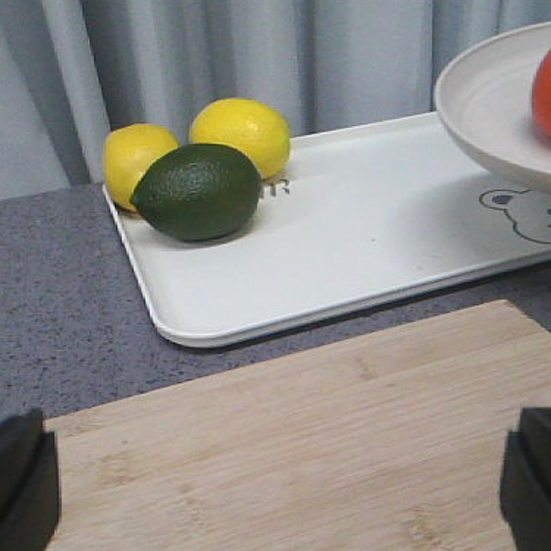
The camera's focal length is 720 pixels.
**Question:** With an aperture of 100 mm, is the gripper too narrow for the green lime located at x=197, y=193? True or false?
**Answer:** false

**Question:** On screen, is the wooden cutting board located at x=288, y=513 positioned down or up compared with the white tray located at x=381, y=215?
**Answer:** down

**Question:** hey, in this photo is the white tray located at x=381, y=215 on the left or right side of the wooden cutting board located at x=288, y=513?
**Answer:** right

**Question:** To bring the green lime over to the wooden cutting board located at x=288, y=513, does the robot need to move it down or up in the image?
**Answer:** down

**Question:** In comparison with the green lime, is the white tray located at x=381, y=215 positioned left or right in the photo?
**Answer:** right

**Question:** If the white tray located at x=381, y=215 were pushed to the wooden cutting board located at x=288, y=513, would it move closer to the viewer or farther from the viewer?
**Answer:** closer

